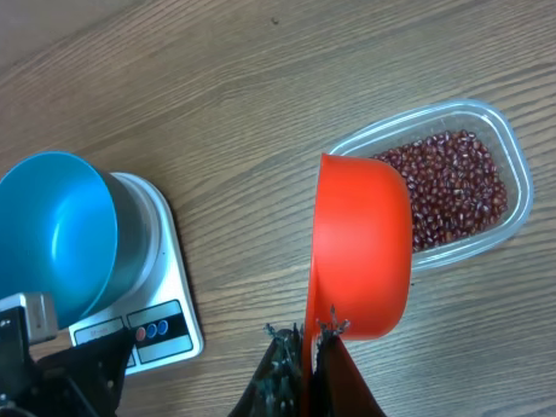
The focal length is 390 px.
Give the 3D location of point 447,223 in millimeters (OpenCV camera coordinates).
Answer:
(142, 12, 314)

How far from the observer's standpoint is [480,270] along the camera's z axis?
335mm

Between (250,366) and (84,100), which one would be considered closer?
(250,366)

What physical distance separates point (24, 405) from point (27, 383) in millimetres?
15

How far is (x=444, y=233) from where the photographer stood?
31.3 centimetres

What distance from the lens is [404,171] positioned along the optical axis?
334 mm

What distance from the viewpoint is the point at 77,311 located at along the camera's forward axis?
406mm

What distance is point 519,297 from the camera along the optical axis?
0.32 m

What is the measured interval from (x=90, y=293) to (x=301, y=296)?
22.1cm

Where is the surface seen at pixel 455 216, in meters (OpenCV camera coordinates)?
(0.147, 0.007, 0.313)

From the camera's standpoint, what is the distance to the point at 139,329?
1.419 ft

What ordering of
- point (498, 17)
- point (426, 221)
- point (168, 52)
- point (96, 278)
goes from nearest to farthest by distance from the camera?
point (426, 221) → point (498, 17) → point (96, 278) → point (168, 52)

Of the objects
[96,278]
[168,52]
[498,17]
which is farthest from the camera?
[168,52]

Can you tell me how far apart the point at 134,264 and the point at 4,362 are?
11.8 cm

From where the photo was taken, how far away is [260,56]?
44.0 centimetres

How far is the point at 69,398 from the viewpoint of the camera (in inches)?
12.60

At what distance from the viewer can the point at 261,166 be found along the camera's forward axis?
42.4 cm

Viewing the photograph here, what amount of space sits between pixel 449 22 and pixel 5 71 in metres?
0.59

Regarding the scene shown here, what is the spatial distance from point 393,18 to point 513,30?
0.12 m

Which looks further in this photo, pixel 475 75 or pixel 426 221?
pixel 475 75

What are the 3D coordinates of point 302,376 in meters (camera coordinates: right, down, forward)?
(0.005, 0.030, 0.071)

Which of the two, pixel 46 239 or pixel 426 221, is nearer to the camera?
pixel 426 221

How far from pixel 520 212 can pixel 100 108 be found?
0.48m
